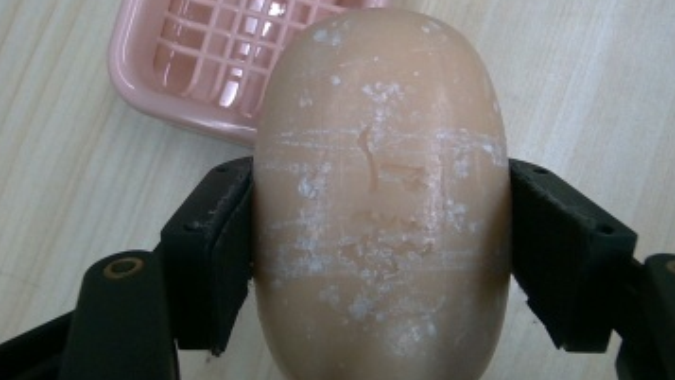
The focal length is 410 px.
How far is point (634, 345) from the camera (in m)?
0.07
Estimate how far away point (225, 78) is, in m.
0.15
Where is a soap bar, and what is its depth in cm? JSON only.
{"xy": [380, 190], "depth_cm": 7.4}
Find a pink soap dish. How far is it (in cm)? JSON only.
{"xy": [224, 19], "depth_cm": 15.4}
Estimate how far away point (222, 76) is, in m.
0.15
